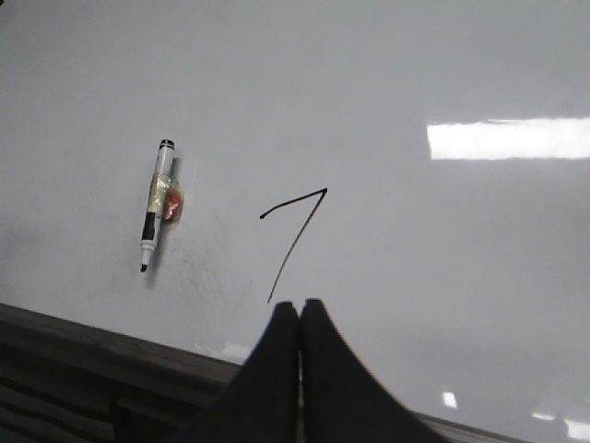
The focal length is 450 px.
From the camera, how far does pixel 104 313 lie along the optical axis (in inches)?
17.55

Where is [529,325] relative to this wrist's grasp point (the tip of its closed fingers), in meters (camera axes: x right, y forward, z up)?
(0.151, 0.182, -0.043)

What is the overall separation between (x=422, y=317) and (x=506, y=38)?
9.40 inches

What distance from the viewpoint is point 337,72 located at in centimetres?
43.3

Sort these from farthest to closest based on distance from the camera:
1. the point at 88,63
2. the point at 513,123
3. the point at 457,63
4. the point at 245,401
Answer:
the point at 88,63
the point at 457,63
the point at 513,123
the point at 245,401

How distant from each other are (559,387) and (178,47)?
0.502 m

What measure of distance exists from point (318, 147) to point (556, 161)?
18.9cm

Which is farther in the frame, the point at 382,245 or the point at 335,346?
the point at 382,245

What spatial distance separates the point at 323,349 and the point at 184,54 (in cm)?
51.1

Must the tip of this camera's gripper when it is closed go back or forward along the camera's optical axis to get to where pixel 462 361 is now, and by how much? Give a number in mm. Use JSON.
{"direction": "forward", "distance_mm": 190}

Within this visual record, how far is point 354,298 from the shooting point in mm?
352

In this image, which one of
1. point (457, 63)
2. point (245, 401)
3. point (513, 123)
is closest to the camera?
point (245, 401)

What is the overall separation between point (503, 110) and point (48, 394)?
622mm

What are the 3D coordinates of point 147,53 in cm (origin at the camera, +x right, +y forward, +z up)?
(-18.6, 56.0, 19.5)

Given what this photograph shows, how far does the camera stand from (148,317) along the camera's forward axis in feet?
1.388

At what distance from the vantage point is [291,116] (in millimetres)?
437

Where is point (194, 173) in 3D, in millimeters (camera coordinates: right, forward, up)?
(-107, 464, 40)

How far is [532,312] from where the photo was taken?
0.988ft

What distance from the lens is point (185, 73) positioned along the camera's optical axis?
0.520 meters

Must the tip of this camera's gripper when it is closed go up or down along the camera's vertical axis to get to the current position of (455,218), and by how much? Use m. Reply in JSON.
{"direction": "up", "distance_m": 0.027}

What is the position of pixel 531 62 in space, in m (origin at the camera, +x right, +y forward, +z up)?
(0.184, 0.360, 0.118)

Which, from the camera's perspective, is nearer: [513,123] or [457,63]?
[513,123]

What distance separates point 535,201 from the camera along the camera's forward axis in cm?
32.4

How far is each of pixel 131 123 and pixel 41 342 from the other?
0.258 meters

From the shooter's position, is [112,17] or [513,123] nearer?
[513,123]

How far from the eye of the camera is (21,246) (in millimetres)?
532

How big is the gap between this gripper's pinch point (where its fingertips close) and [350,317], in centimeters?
23.8
